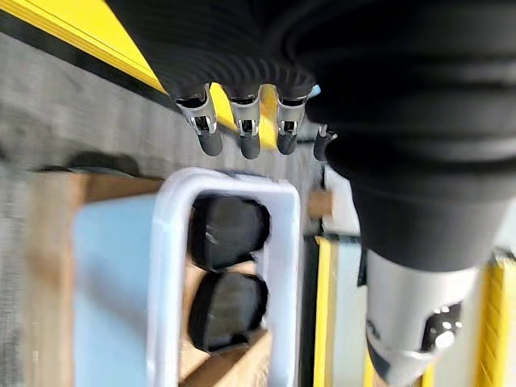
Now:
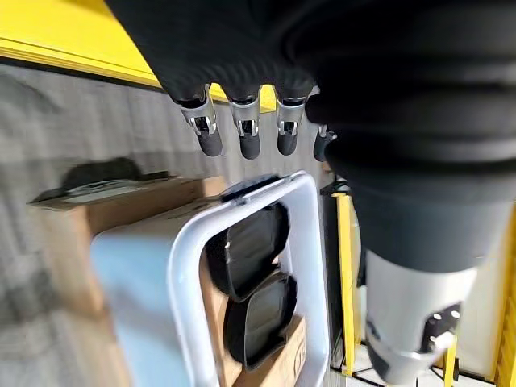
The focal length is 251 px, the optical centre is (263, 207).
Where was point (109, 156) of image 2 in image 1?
[116, 152]
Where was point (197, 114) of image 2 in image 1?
on the gripper
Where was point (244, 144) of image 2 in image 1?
on the gripper
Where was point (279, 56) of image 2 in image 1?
on the gripper
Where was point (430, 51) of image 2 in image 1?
on the gripper
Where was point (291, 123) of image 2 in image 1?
on the gripper
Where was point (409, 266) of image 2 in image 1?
on the gripper
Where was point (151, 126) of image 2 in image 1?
[159, 136]
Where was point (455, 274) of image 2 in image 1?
on the gripper
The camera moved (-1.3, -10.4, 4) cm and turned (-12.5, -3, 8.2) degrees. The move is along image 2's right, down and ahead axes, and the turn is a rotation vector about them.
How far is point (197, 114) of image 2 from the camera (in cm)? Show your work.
In image 1: it moves with the camera, so can't triangulate
Depth by eye ≈ 13.4 cm
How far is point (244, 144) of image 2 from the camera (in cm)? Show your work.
In image 1: it moves with the camera, so can't triangulate
Depth by eye ≈ 18.7 cm
